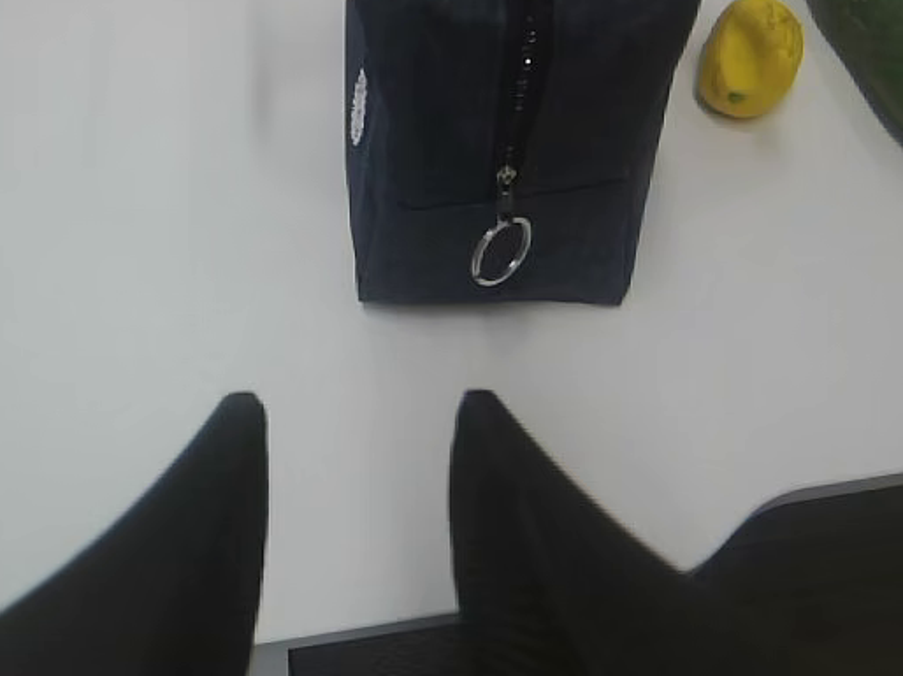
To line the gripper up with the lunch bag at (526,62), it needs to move 2.2 inches to the right.
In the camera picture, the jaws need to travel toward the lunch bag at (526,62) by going up.
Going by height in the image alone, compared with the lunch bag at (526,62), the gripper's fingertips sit lower.
